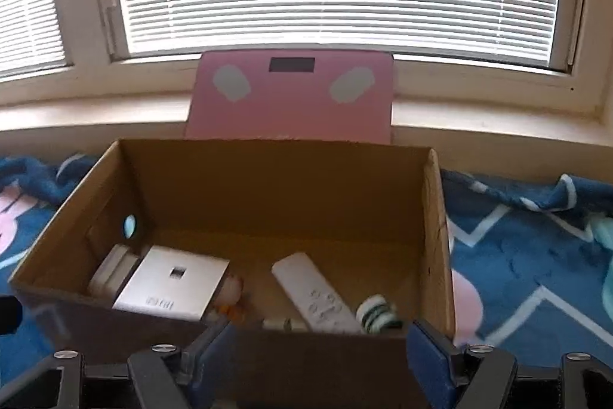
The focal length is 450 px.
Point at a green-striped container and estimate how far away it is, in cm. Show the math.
Pixel: (379, 315)
Endpoints: (360, 326), (393, 308)
Span in the image = sqrt((393 - 360)**2 + (326 - 308)**2) = 38 px
True span ~ 3.6 cm
Depth = focal length * true span / span in the image = 450 * 3.6 / 38 = 42.6 cm
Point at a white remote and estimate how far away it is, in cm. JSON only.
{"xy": [317, 295], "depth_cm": 42.7}
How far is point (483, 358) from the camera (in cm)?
9.0
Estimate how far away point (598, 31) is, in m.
0.492
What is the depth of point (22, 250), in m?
0.521
